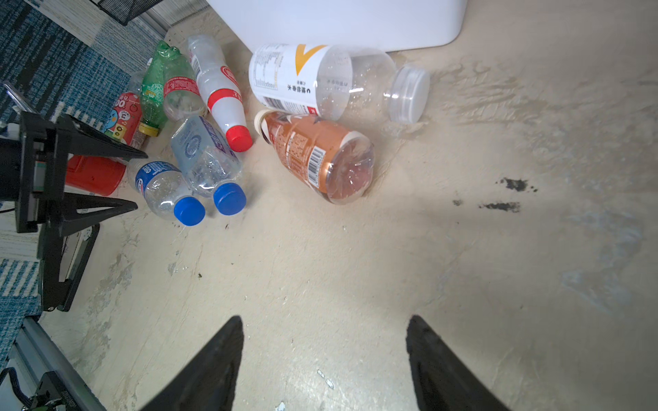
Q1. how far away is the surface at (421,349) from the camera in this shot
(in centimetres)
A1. Looks like 8.3 centimetres.

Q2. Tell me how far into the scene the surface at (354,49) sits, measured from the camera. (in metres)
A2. Depth: 0.263 metres.

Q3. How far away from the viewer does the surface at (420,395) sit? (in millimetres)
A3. It's roughly 84 millimetres from the lens.

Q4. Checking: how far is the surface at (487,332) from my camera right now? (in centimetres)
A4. The depth is 15.1 centimetres.

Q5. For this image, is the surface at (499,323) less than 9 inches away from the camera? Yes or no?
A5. Yes

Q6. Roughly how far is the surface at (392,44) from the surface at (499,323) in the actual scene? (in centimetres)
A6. It comes to 24.8 centimetres.

